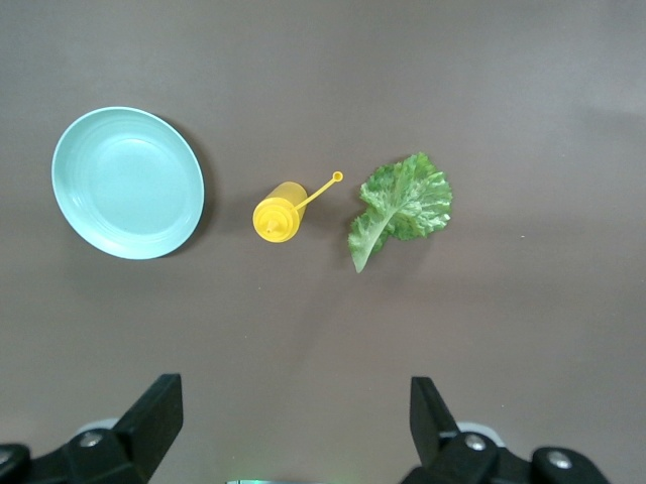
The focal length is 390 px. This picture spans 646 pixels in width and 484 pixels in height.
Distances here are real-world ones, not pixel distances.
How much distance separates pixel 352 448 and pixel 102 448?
0.626 meters

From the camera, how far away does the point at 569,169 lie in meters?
0.520

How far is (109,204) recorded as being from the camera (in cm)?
53.3

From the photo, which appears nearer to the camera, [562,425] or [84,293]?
[84,293]

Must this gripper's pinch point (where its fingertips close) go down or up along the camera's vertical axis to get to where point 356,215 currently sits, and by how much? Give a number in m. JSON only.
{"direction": "up", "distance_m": 0.099}

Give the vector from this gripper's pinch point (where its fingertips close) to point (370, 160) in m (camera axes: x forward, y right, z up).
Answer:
(0.356, 0.071, 0.170)

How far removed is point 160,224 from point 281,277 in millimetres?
182

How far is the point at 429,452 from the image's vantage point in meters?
0.119

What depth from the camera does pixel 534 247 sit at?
1.805ft

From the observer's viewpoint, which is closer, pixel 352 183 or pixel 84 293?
pixel 352 183

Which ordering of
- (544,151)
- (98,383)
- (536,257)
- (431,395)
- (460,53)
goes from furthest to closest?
1. (98,383)
2. (536,257)
3. (544,151)
4. (460,53)
5. (431,395)

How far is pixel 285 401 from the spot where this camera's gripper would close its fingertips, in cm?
50.3

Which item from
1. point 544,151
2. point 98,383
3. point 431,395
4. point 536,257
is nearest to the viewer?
point 431,395

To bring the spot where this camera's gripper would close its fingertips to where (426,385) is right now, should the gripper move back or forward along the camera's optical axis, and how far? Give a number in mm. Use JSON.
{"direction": "back", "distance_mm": 26}

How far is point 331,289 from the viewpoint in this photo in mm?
571

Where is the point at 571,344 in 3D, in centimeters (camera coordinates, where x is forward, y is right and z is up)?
(59.2, 37.6, -15.4)

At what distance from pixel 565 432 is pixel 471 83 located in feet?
1.881

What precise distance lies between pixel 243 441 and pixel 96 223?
415 mm

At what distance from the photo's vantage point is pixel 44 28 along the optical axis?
18.88 inches

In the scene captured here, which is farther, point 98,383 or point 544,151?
point 98,383

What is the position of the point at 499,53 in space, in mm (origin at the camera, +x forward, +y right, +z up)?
(483, 216, 237)

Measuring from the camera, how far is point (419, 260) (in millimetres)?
557

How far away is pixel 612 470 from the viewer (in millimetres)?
656

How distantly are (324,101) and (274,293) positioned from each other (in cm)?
27.7

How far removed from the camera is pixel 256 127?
0.509m

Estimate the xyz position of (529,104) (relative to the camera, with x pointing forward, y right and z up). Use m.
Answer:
(0.498, 0.262, 0.179)

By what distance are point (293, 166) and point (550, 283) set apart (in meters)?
0.407
